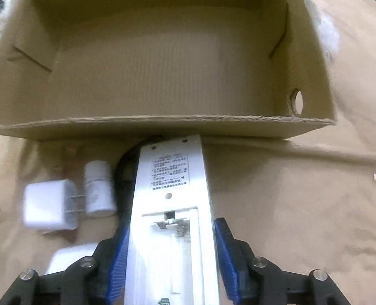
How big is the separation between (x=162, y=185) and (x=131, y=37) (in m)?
0.19

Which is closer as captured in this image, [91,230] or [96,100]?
[91,230]

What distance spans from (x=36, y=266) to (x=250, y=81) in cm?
29.0

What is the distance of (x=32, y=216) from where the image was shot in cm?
12.9

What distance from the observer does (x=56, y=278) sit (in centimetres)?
6.0

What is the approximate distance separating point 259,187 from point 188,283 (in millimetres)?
112

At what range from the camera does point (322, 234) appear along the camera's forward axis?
0.481ft

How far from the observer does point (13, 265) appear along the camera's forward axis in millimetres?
143

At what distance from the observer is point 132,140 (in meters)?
0.19

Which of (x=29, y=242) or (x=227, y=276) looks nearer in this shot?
(x=227, y=276)

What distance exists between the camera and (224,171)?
0.584ft

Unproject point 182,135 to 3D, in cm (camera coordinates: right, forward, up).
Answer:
(-0.4, 15.2, 1.2)

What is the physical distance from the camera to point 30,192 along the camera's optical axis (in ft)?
0.45

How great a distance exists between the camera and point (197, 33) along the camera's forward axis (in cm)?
21.4

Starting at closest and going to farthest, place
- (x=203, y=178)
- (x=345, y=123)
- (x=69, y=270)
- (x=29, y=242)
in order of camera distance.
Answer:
1. (x=69, y=270)
2. (x=203, y=178)
3. (x=29, y=242)
4. (x=345, y=123)

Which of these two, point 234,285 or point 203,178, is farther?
point 203,178

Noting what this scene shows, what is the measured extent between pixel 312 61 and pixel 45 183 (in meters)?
0.23

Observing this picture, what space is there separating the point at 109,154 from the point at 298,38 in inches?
7.96

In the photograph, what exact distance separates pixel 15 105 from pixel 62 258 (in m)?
0.16

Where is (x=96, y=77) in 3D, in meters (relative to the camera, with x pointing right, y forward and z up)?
(-0.104, 0.214, 0.089)

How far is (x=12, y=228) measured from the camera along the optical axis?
161 millimetres

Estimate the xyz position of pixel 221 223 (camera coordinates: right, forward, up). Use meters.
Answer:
(0.018, 0.102, -0.036)

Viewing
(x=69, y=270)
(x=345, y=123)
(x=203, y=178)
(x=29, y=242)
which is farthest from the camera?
(x=345, y=123)
